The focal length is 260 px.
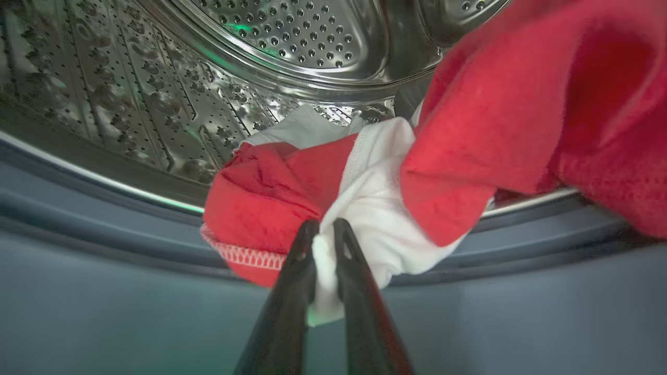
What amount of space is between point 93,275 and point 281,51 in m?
0.34

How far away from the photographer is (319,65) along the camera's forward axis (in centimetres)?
35.4

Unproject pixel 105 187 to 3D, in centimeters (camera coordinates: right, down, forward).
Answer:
(-12.3, -0.7, 13.2)

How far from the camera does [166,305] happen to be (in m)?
0.11

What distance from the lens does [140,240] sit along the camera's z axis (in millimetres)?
123

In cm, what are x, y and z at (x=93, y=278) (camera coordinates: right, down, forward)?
(-10.3, 3.3, 10.4)

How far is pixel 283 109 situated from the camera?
33.7cm

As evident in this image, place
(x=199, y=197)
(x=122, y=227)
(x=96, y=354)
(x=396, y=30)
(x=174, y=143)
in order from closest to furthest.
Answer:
(x=96, y=354)
(x=122, y=227)
(x=199, y=197)
(x=174, y=143)
(x=396, y=30)

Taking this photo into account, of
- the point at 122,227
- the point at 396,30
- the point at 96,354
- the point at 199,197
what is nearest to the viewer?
the point at 96,354

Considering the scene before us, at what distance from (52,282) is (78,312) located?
0.055ft

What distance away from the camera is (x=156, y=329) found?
0.353ft

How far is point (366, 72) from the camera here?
1.165ft

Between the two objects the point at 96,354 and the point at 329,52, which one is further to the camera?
the point at 329,52

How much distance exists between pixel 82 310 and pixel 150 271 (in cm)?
2.7

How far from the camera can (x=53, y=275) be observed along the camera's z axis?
0.10m

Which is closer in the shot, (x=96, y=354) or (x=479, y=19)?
(x=96, y=354)

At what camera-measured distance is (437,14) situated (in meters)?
0.30

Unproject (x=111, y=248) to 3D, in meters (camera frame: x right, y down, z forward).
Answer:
(-0.103, 0.022, 0.114)

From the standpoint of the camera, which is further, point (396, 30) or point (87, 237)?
point (396, 30)

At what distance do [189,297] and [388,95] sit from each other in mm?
346

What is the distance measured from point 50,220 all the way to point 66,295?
0.04 m

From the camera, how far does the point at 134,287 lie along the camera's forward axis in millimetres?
110

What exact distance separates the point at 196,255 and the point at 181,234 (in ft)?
0.05
